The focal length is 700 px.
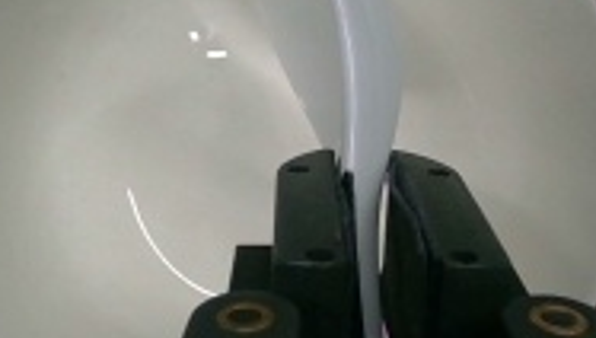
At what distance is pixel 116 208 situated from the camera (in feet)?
0.542

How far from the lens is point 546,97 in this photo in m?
0.131

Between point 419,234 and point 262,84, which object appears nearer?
point 419,234

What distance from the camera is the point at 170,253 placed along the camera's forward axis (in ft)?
0.554

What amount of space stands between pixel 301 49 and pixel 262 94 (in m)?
0.036

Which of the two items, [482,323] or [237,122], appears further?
[237,122]

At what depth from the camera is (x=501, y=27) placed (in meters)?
0.134

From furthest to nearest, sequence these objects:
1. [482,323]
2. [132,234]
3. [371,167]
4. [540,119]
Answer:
1. [132,234]
2. [540,119]
3. [371,167]
4. [482,323]

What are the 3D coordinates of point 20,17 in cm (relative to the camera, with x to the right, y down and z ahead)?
(-5.0, -2.7, 12.5)

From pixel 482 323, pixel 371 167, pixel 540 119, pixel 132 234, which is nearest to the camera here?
pixel 482 323

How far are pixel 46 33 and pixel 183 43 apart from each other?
4.0 cm

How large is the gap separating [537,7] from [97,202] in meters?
0.104

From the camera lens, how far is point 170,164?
0.563 feet

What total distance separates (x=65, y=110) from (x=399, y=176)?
0.082 metres

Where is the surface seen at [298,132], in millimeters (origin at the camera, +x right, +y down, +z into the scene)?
(0, -9, 177)

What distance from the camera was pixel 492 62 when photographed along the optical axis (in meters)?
0.141

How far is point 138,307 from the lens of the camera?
0.159 metres

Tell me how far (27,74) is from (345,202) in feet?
0.234

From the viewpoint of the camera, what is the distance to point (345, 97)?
11.9 cm

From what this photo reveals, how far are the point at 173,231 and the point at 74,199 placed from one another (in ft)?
0.082

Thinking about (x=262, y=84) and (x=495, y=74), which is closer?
(x=495, y=74)

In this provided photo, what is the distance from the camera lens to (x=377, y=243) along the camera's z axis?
10.9 centimetres

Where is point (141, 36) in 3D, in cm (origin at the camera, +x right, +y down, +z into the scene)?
(-3.5, -3.0, 15.8)
